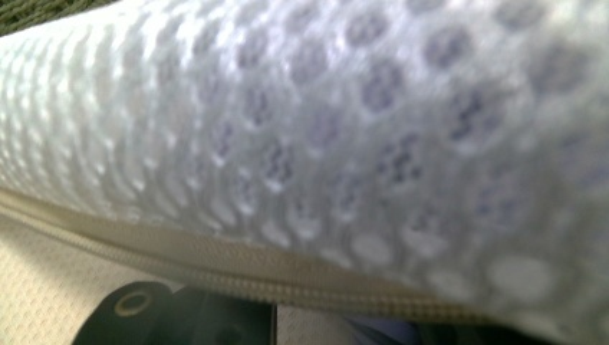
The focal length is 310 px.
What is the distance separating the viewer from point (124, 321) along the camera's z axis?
0.186 ft

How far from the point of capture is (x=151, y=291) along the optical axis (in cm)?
6.4

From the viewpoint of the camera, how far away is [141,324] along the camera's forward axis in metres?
0.056

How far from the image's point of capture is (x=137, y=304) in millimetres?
61

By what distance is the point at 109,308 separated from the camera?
6.0cm
